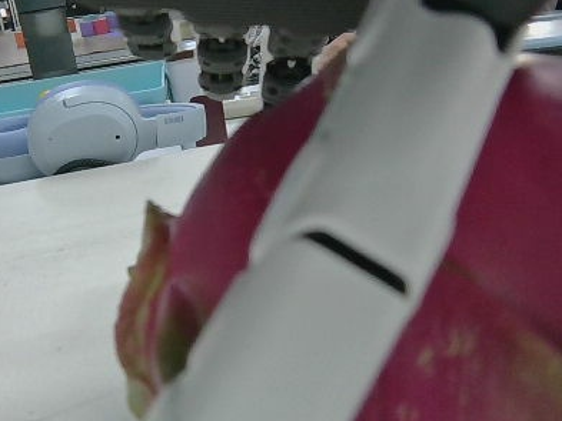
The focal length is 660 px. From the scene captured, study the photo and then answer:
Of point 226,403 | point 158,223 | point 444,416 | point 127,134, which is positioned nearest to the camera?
point 226,403

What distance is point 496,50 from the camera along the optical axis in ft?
0.24

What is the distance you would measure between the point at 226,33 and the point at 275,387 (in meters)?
0.11

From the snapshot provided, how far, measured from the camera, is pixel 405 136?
0.07 metres

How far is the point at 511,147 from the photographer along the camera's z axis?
3.55 inches

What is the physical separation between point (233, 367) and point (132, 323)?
3.00 inches

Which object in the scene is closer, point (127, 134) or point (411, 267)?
point (411, 267)

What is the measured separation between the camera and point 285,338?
63 mm

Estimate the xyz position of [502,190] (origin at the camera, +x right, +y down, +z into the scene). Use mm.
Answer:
(29, -3, 89)

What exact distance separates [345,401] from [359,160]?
0.077 ft

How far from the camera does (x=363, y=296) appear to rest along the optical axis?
6.4cm

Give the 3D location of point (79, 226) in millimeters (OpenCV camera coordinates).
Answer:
(-121, 10, 389)

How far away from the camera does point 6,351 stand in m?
0.26

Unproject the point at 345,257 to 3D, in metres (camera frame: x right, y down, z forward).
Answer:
(0.006, 0.005, 0.065)

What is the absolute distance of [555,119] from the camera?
91mm

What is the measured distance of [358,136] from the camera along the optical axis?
0.224ft

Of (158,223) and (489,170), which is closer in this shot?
(489,170)

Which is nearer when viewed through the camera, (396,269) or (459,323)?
(396,269)

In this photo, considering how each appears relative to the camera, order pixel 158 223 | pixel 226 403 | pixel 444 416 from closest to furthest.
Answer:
pixel 226 403 → pixel 444 416 → pixel 158 223

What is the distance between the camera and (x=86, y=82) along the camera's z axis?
0.51 meters

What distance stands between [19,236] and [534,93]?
0.35 meters

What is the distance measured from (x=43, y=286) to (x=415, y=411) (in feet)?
0.88
